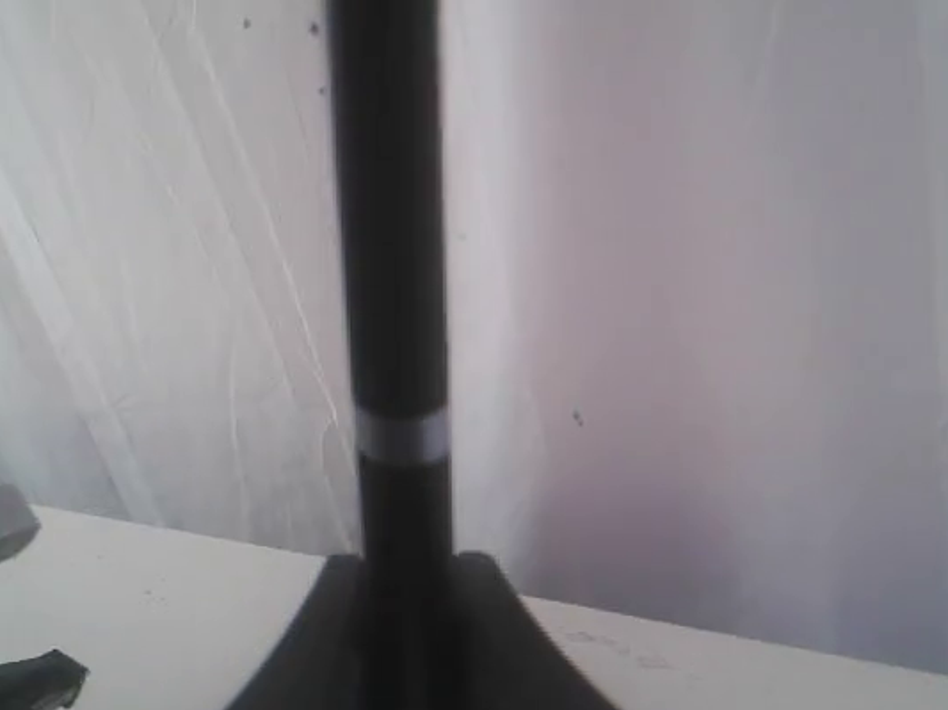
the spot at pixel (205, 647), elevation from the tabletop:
0.0 inches
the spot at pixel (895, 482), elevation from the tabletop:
2.8 inches
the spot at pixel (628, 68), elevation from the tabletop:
13.0 inches
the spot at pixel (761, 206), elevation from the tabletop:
9.6 inches
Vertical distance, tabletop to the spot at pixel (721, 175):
10.4 inches
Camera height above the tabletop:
15.1 inches
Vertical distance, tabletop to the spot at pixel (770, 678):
0.0 inches
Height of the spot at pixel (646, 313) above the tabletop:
7.1 inches
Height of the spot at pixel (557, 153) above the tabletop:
11.4 inches
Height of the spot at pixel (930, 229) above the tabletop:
8.9 inches
